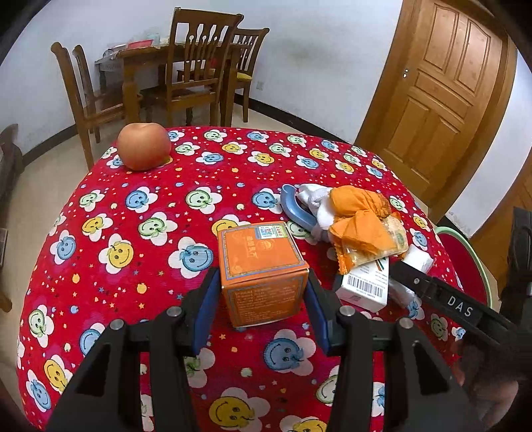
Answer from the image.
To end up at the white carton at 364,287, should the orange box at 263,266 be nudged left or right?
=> right
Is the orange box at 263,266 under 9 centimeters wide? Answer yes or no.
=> Yes.
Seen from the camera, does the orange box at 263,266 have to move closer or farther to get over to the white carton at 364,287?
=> farther
